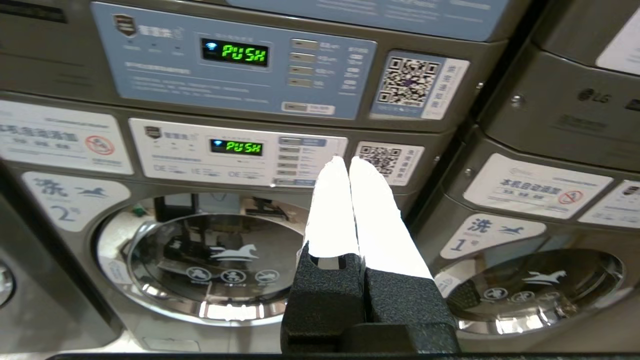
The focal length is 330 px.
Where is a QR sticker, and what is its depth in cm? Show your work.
Pixel: (410, 73)
Edge pixels: (405, 105), (412, 59)
Apparent size = √((412 - 405)² + (105 - 59)²) = 47 px
Physical size ≈ 6.0 cm
Depth = focal length · physical size / apparent size = 330 · 6.0 / 47 = 42.1 cm
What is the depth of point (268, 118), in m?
0.415
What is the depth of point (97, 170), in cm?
47.2
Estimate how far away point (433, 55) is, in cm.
37.5
